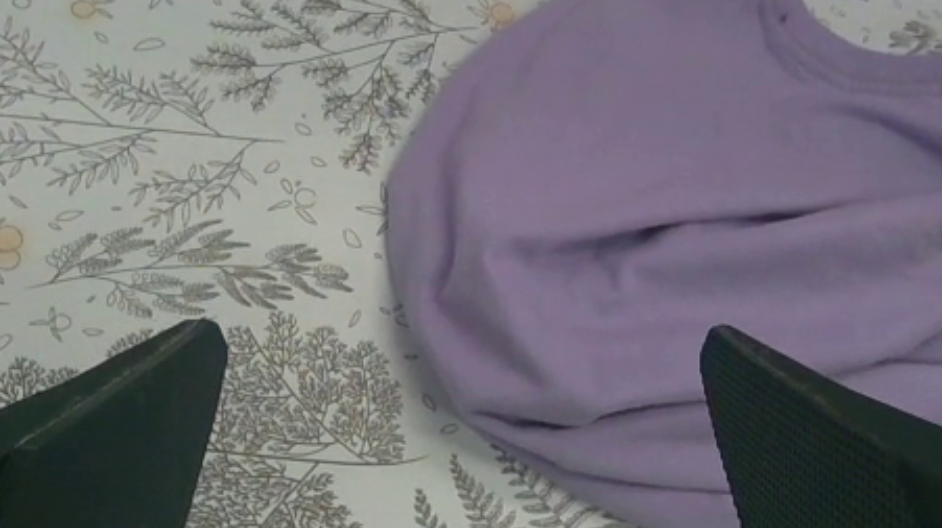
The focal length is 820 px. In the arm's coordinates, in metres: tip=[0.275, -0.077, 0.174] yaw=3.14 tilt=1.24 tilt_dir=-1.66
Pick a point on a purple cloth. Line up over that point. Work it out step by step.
Purple cloth: at (669, 161)
Spot straight below the gripper: (346, 440)
Offset right in the picture ≈ 0.116 m
Offset up in the picture ≈ 0.107 m
Picture right, in the arm's axes = (cos(yaw), sin(yaw)) = (cos(3.14), sin(3.14)) = (-1.000, 0.002)
Picture up, in the arm's axes = (-sin(yaw), cos(yaw)) = (-0.002, -1.000)
Move = offset right · picture right + offset up · picture up = 0.116 · (-1.000, 0.002) + 0.107 · (-0.002, -1.000) = (-0.116, -0.107) m
Target = tip + move = (0.275, -0.077) + (-0.116, -0.107) = (0.159, -0.184) m
Length of the move = √((-0.116)² + (-0.107)²) = 0.158 m
Lined up to begin with (within 0.02 m)? 0.158 ≥ 0.02, so no
